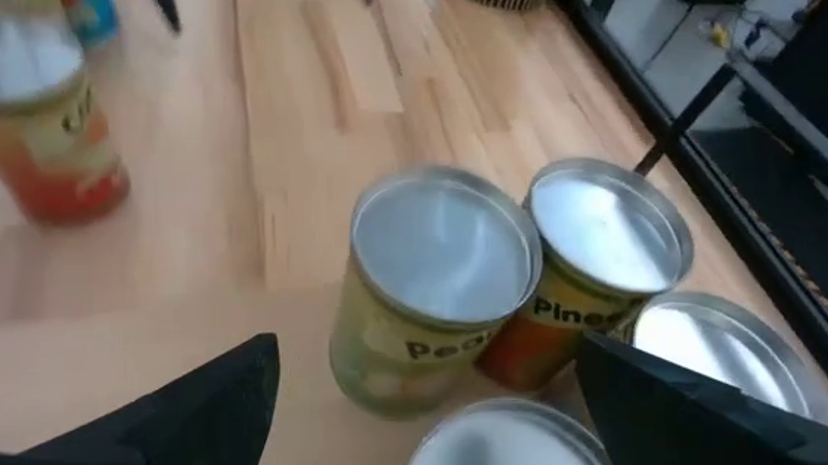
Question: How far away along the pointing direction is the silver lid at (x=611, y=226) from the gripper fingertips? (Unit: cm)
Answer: 8.5 centimeters

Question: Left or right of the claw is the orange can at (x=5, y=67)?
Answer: Left

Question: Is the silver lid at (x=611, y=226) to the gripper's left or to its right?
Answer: Right

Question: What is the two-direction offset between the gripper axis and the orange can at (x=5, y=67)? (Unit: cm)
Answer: 20.2 centimeters left / 6.7 centimeters up

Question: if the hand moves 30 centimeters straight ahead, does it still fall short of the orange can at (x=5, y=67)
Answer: No

